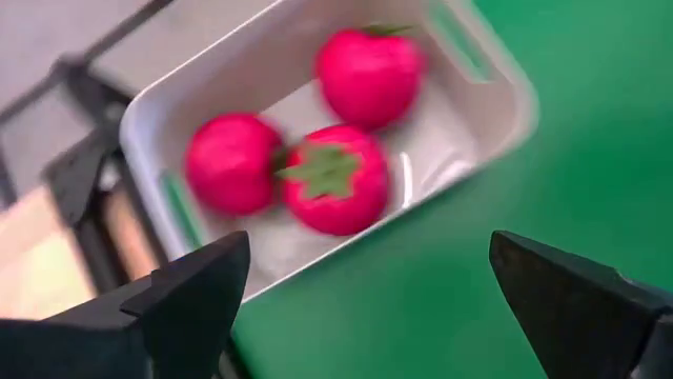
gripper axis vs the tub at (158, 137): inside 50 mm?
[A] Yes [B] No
[B] No
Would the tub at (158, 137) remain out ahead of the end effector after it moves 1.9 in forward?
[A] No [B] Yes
[B] Yes
